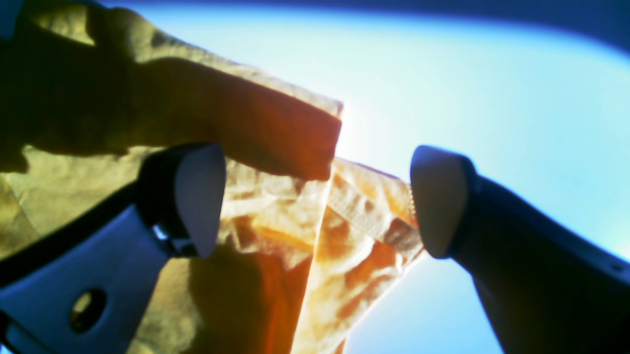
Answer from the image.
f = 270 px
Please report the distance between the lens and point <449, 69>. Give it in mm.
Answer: 161mm
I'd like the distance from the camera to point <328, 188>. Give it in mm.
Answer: 122mm
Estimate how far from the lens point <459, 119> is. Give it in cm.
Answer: 16.4cm
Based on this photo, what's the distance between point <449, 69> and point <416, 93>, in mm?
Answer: 24mm
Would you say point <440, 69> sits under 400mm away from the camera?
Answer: yes
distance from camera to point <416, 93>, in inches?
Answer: 6.4in
